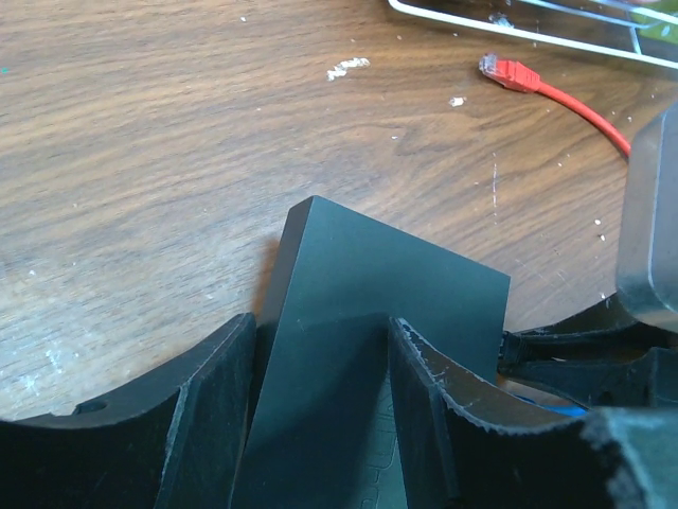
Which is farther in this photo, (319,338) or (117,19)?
(117,19)

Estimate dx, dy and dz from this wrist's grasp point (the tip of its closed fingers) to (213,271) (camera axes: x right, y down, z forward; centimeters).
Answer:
(-4.7, -1.9, 2.4)

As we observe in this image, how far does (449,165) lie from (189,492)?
0.200 metres

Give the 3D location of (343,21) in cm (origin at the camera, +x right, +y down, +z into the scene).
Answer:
(-0.1, -12.8, 22.3)

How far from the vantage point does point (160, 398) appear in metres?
0.077

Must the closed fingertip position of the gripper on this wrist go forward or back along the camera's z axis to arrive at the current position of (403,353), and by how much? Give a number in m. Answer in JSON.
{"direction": "back", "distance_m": 0.039}

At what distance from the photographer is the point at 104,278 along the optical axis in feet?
0.517

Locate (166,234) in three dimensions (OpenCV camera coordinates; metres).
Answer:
(-0.074, -0.009, 0.169)

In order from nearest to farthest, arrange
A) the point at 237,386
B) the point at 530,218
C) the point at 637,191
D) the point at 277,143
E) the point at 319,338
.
the point at 637,191, the point at 237,386, the point at 319,338, the point at 277,143, the point at 530,218

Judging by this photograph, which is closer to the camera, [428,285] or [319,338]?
[319,338]

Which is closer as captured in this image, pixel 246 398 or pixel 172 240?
pixel 246 398

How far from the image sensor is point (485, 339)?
17.0 cm

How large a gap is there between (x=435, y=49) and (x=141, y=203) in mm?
186

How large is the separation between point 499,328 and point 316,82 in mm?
148

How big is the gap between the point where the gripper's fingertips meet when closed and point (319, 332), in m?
0.011

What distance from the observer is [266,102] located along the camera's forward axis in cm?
19.7

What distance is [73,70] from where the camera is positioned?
0.169 metres

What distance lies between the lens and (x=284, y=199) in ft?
0.625

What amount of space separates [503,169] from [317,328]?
0.546 ft

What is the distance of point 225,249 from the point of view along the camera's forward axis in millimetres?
176

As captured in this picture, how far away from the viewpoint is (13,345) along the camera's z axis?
0.470 feet

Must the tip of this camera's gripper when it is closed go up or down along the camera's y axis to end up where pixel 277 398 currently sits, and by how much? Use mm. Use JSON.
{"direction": "down", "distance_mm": 19}

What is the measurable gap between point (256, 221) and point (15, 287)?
9.2cm

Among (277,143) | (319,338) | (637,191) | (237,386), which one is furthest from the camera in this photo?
(277,143)

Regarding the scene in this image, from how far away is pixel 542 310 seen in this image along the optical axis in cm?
23.3

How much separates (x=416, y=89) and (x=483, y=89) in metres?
0.049

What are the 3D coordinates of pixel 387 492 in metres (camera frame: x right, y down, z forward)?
(0.014, 0.080, 0.141)
